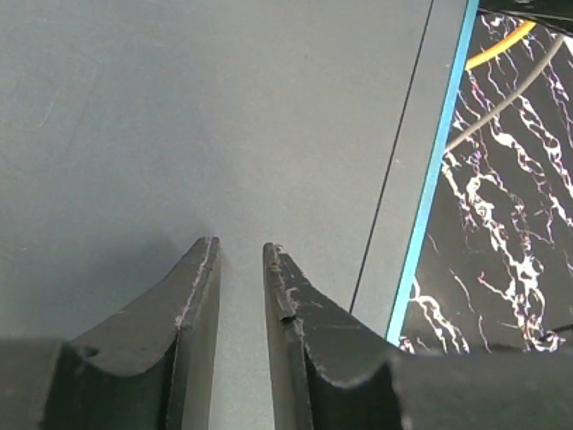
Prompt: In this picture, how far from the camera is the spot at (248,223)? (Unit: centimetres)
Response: 17.7 centimetres

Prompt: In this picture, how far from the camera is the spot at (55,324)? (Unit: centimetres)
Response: 15.0 centimetres

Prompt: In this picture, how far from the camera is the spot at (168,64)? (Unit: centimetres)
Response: 17.0 centimetres

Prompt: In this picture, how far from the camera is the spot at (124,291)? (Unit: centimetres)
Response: 15.9 centimetres

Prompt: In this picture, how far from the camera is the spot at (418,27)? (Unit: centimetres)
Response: 21.2 centimetres

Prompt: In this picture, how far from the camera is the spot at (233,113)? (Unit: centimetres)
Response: 17.8 centimetres

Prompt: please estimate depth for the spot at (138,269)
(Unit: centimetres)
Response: 16.1 centimetres

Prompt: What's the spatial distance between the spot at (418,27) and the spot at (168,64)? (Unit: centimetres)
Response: 10.1 centimetres

